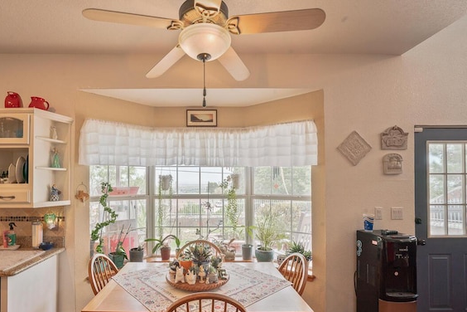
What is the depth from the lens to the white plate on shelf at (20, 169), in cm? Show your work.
Edge pixels: (20, 156), (19, 183)
Real span parallel to the image plane ≈ 22.8 cm
Span in pixels = √((20 - 19)² + (183 - 156)²) = 27 px
Focal length ≈ 260 px
Depth = focal length × real span / span in pixels = 260 × 22.8 / 27 = 219.6 cm
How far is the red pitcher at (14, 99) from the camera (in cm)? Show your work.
Edge pixels: (4, 101), (22, 101)
Real span parallel to the image plane ≈ 15.6 cm
Span in pixels = 22 - 4 = 18 px
Depth = focal length × real span / span in pixels = 260 × 15.6 / 18 = 225.3 cm
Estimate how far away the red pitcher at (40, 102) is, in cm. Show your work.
Edge pixels: (29, 102), (49, 106)
Real span parallel to the image plane ≈ 18.0 cm
Span in pixels = √((49 - 29)² + (106 - 102)²) = 20 px
Depth = focal length × real span / span in pixels = 260 × 18.0 / 20 = 234.0 cm
